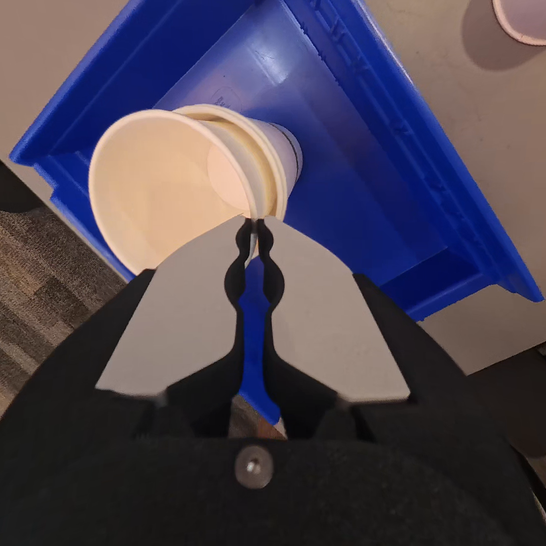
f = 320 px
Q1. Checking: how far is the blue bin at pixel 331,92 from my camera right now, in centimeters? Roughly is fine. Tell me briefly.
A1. The blue bin at pixel 331,92 appears at a camera distance of 25 cm.

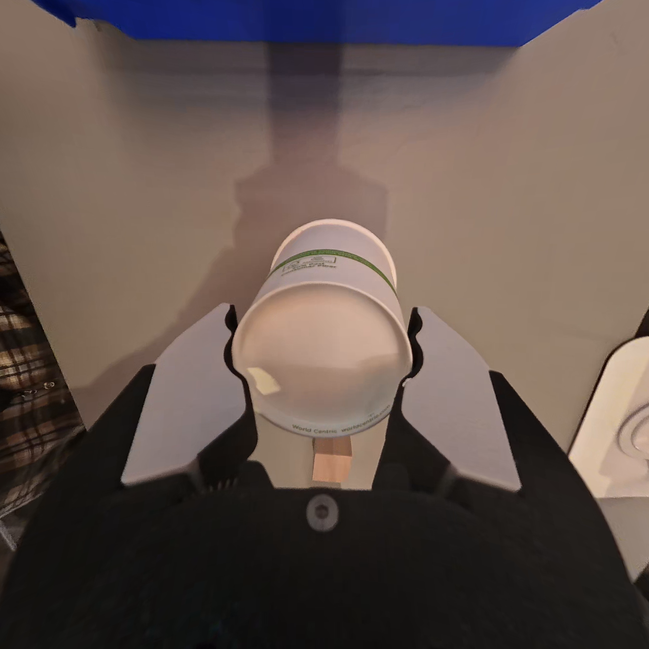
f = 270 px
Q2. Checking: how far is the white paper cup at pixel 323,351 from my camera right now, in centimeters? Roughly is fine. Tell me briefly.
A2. The white paper cup at pixel 323,351 appears at a camera distance of 9 cm.

